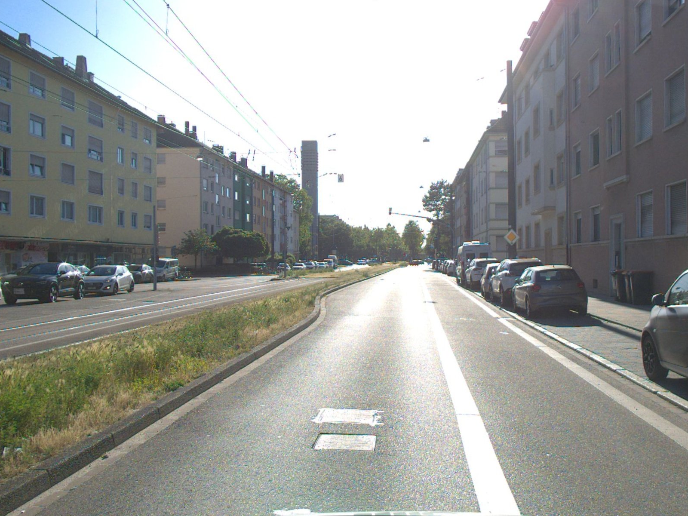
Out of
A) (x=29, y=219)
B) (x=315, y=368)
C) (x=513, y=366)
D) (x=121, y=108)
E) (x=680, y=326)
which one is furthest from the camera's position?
(x=121, y=108)

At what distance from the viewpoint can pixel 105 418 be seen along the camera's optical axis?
618 centimetres

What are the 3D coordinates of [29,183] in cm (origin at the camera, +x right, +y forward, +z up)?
(-2227, 5005, 501)

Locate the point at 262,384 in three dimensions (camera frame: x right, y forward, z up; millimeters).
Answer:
(-997, 8584, -1481)

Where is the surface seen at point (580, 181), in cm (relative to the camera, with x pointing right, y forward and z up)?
(1108, 3213, 342)

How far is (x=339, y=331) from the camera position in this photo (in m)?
15.1

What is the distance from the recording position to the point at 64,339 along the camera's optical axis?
47.0ft

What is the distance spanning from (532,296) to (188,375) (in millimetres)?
13637

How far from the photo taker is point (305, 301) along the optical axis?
2122 cm

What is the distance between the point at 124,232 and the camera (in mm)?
66003

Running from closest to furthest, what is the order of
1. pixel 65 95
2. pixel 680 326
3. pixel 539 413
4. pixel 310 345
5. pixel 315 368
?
pixel 539 413, pixel 680 326, pixel 315 368, pixel 310 345, pixel 65 95

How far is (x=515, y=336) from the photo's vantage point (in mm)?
15129

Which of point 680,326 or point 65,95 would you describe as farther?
point 65,95

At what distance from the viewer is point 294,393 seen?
8103mm

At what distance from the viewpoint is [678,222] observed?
20.5 meters

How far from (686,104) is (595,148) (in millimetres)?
10784

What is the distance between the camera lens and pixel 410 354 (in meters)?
11.7

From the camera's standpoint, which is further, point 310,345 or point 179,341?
point 310,345

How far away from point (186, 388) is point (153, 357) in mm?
1003

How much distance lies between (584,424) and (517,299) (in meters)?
16.1

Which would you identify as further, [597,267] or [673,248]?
[597,267]

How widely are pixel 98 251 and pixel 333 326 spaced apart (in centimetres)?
4899

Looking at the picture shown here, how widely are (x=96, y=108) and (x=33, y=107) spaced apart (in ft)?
33.7
